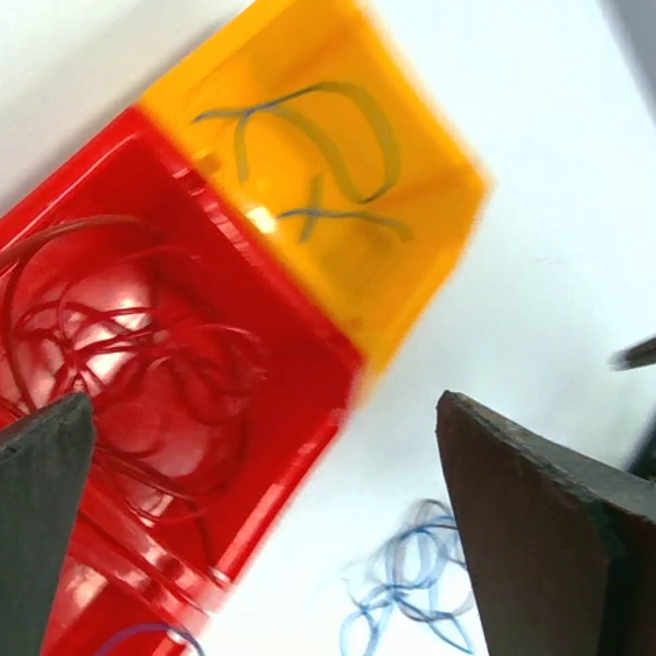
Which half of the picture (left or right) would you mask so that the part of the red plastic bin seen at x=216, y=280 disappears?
Left
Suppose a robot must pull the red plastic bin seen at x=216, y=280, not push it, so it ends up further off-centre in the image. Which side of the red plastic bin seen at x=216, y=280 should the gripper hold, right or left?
Left
